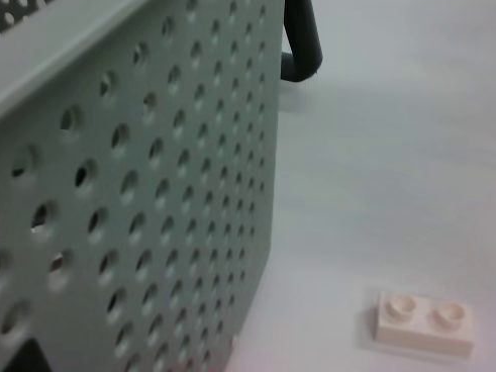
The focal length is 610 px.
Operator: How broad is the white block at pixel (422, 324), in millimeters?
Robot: ~18 mm
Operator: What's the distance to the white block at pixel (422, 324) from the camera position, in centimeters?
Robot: ~21 cm
